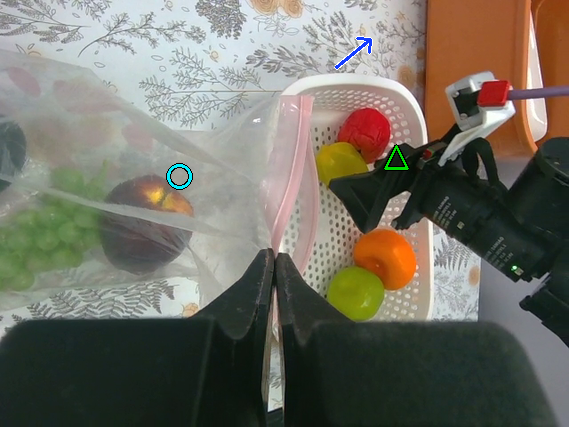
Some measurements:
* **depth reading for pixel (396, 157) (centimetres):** 30.0
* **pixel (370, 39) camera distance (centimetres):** 50.2
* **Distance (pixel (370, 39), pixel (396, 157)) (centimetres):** 29.1
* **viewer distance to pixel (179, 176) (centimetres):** 35.3
